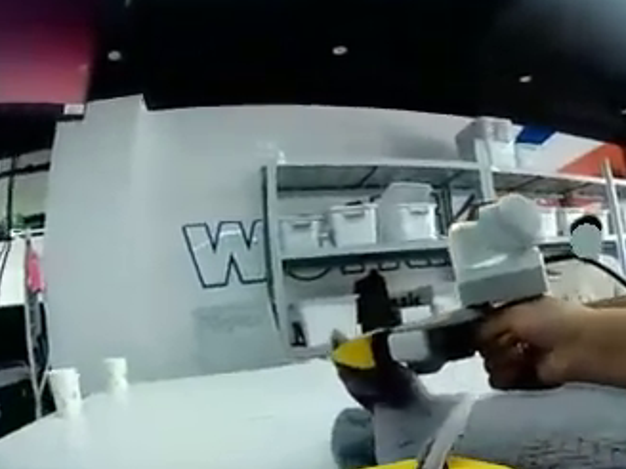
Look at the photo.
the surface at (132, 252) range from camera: 2.5m
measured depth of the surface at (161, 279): 2.5m
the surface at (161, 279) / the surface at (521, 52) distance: 3.1m
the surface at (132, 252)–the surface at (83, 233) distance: 0.4m
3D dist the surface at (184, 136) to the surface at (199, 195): 0.5m
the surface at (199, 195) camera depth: 2.8m
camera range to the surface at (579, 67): 2.8m
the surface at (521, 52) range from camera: 2.7m
